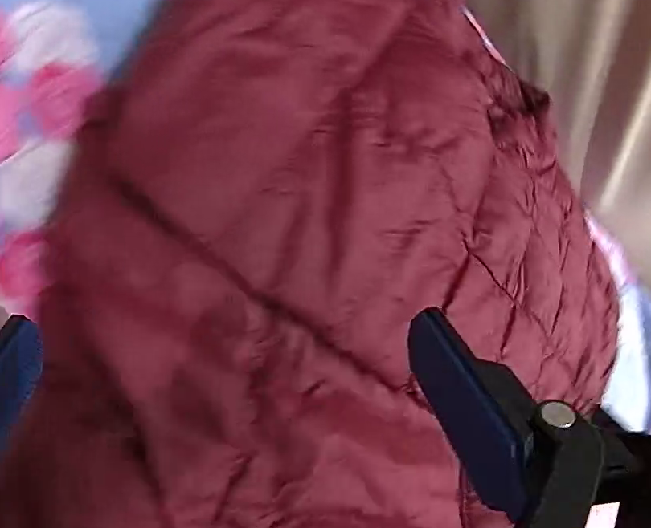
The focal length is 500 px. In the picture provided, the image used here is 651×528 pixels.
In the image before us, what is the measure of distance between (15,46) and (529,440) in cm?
19.4

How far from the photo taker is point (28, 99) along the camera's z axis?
0.143 metres

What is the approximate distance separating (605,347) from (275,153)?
386mm

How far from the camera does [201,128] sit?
16.8 centimetres

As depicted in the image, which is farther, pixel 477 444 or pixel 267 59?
pixel 267 59

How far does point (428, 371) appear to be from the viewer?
0.108 meters

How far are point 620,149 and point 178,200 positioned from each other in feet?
1.745

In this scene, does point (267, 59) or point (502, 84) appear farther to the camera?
point (502, 84)

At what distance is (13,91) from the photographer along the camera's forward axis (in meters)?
0.139

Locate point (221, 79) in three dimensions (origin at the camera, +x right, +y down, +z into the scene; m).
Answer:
(-0.039, -0.071, 0.177)

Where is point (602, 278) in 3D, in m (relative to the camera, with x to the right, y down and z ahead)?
(0.270, 0.024, 0.423)

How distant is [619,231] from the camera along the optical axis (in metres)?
0.633

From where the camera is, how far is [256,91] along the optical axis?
0.609ft

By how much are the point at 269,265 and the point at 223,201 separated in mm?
28

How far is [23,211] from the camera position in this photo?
0.454 feet

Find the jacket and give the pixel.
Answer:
(304, 265)

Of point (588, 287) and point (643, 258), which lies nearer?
point (588, 287)

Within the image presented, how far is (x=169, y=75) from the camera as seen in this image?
0.165 metres
